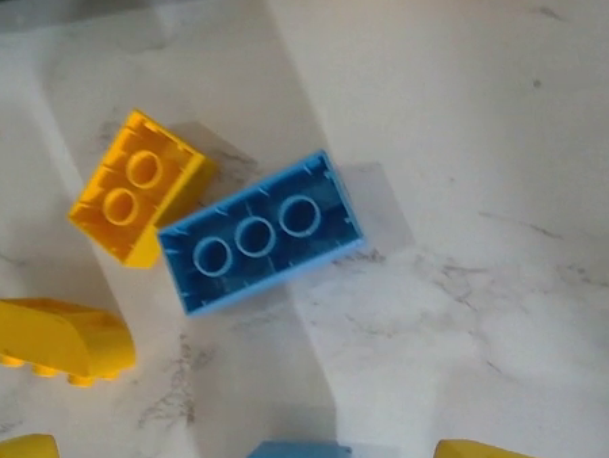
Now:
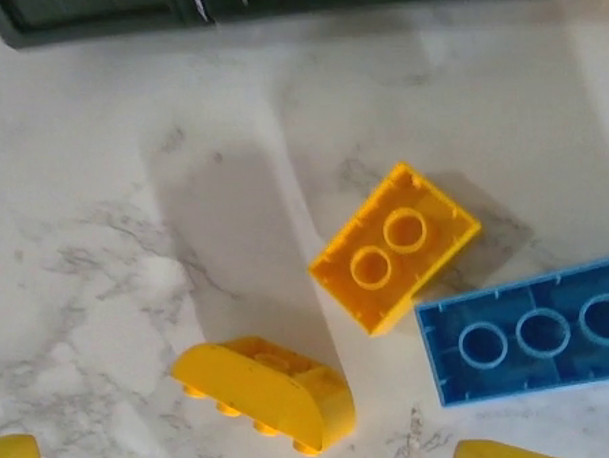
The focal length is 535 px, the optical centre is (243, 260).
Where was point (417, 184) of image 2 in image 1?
[149, 127]
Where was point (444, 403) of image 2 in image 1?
[187, 312]
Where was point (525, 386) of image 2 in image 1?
[246, 284]
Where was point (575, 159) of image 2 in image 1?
[280, 99]
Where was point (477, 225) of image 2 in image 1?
[199, 155]
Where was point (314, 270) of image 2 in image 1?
[74, 217]
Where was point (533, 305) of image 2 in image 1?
[246, 216]
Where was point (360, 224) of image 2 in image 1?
[109, 170]
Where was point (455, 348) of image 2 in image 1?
[194, 265]
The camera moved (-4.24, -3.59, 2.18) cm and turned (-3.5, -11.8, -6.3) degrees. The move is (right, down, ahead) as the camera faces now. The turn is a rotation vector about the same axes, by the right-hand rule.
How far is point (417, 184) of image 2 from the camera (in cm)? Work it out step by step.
In image 1: (149, 127)
Lens distortion: small
With the camera's turn undone = (149, 127) rotated by (3.5, 11.8, 6.3) degrees = (276, 90)
Shift in x = 276 − 417 = -141 px
Pixels from centre = 276 − 243 = 33 px
Depth = (focal length × move right − pixels from centre × move ahead) ÷ shift = (535 × (-4.24) − 33 × 2.18) ÷ (-141) = (-2268.4 − 71.94) ÷ (-141) = -2340.34 ÷ (-141) = 16.6 cm
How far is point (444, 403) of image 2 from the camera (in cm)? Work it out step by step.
In image 1: (187, 312)
Lens distortion: small
With the camera's turn undone = (187, 312) rotated by (3.5, 11.8, 6.3) degrees = (294, 279)
Shift in x = 294 − 444 = -150 px
Pixels from centre = 294 − 243 = 51 px
Depth = (focal length × move right − pixels from centre × move ahead) ÷ shift = (535 × (-4.24) − 51 × 2.18) ÷ (-150) = (-2268.4 − 111.18) ÷ (-150) = -2379.58 ÷ (-150) = 15.9 cm
